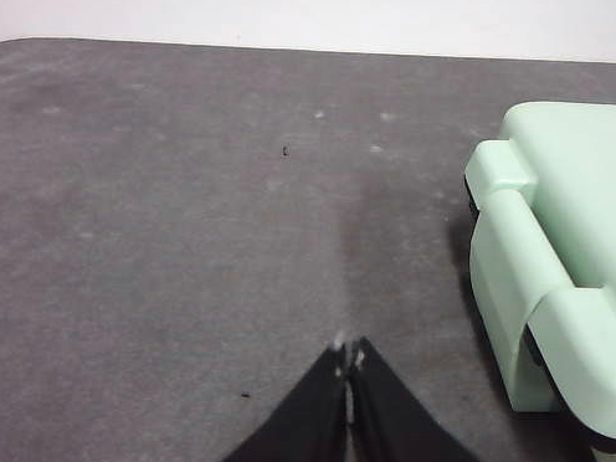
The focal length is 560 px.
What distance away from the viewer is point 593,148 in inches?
10.87

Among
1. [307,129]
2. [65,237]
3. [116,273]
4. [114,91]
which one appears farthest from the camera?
[114,91]

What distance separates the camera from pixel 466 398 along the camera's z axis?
25.4 centimetres

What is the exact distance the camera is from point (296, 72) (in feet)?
2.013

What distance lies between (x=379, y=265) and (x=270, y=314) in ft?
0.249

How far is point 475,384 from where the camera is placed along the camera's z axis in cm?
26.1

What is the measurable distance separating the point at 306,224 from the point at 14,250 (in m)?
0.171

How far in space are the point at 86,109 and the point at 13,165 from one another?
0.348 feet

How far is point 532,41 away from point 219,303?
563 millimetres

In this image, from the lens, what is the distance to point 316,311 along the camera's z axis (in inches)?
11.87

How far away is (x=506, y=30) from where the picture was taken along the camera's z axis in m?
0.670

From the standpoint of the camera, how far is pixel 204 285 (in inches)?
12.49

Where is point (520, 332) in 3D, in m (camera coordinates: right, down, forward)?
(0.084, 0.040, 0.218)

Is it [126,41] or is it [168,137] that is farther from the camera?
[126,41]

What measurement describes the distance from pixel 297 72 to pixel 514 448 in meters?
0.473

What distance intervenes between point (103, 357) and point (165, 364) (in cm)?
3.0

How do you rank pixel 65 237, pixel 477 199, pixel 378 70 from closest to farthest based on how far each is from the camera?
pixel 477 199 → pixel 65 237 → pixel 378 70

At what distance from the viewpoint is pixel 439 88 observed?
586 millimetres

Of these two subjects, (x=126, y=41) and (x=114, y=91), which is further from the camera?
(x=126, y=41)

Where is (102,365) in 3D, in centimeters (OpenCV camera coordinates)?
(-9.4, 6.2, 27.0)

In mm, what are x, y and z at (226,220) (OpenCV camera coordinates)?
(-53, -7, 371)

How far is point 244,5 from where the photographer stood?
660 millimetres
